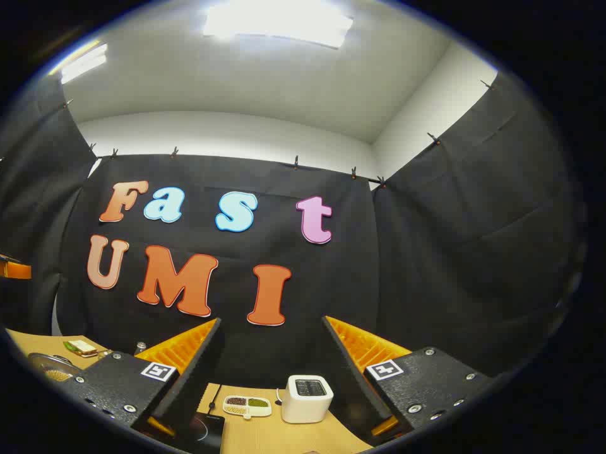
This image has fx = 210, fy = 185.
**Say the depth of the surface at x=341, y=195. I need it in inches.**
41.3 inches.

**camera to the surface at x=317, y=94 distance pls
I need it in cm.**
189.6 centimetres.

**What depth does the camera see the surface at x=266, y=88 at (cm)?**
181.1 centimetres.

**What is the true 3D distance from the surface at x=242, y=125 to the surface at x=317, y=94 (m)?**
1.006 metres.

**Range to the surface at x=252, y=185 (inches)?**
36.6 inches.

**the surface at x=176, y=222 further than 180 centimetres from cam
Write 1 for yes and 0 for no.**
0

